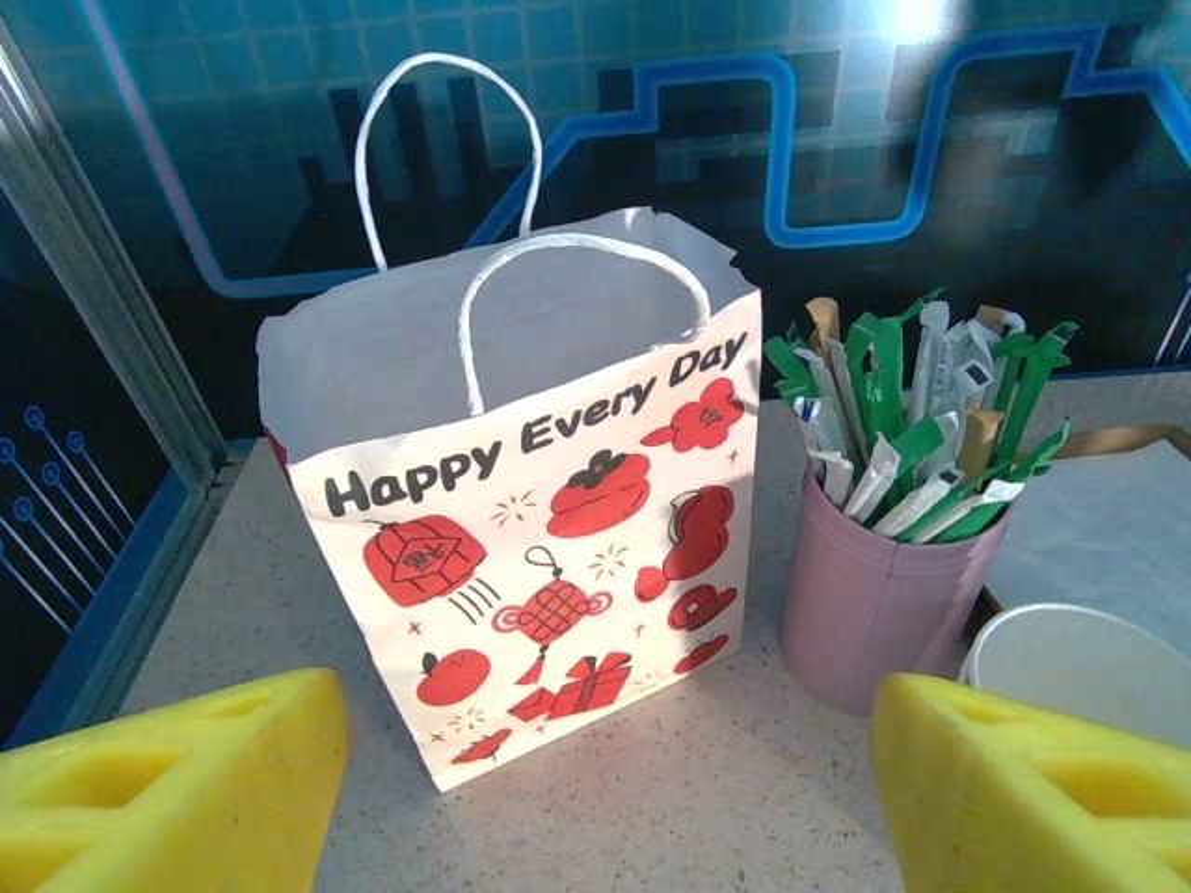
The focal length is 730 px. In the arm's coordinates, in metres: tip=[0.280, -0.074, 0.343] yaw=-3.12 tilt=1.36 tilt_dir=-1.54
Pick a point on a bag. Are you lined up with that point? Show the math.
Bag: at (531, 503)
Spot straight below the gripper: below the image
Error right in the image: about -0.037 m
Error up in the image: about 0.176 m
Image right, in the arm's axes = (cos(yaw), sin(yaw)) = (cos(-3.12), sin(-3.12)) = (-1.000, -0.022)
Image up, in the arm's axes = (-sin(yaw), cos(yaw)) = (0.022, -1.000)
Move = error right * image right + error up * image up = -0.037 * (-1.000, -0.022) + 0.176 * (0.022, -1.000) = (0.041, -0.175) m
Goal = tip + move = (0.280, -0.074) + (0.041, -0.175) = (0.321, -0.249) m
Distance to move = sqrt(0.041^2 + (-0.175)^2) = 0.180 m
Lined up (within 0.02 m)? 0.180 >= 0.02, so no
